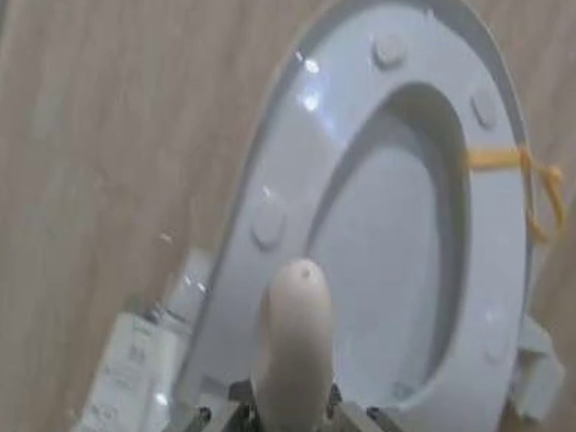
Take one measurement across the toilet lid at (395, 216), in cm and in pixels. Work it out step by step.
Physical size ≈ 34.8 cm
Edge pixels: (245, 170), (527, 257)
Size in the image = √((527 − 245)² + (257 − 170)²) = 295 px
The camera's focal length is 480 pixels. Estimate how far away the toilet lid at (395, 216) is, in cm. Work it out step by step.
Depth = focal length × physical size ÷ size in the image = 480 × 34.8 ÷ 295 = 56.6 cm
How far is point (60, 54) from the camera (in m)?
0.772
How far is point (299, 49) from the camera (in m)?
0.541
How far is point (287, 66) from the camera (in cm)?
53.9
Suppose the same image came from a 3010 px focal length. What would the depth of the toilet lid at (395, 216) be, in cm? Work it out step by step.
Depth = focal length × physical size ÷ size in the image = 3010 × 34.8 ÷ 295 = 355.1 cm
